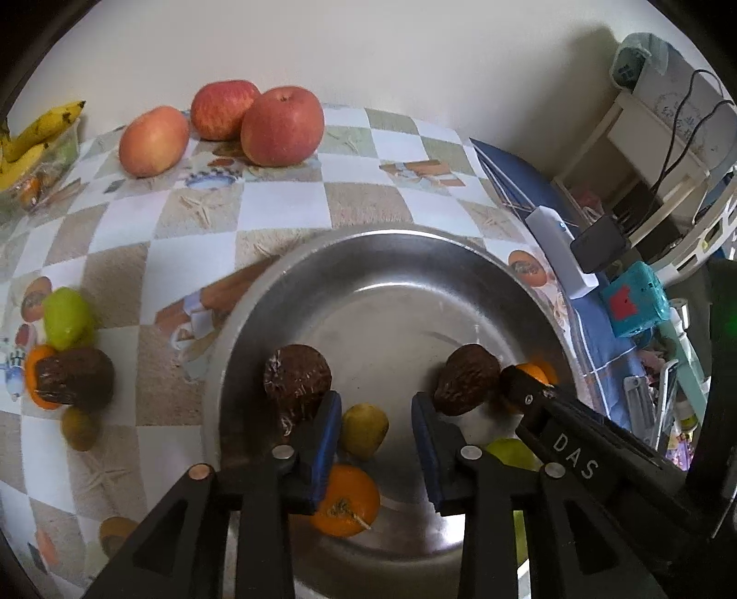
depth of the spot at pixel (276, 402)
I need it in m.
I'd say 0.120 metres.
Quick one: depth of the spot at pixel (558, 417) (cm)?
7.4 centimetres.
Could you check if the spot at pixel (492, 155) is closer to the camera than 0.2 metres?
No.
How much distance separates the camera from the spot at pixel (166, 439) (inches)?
That's 4.4 inches.
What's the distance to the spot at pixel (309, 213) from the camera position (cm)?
Maybe 19.0 centimetres.
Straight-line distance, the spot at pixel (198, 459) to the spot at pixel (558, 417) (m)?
Best guess: 0.160 metres.
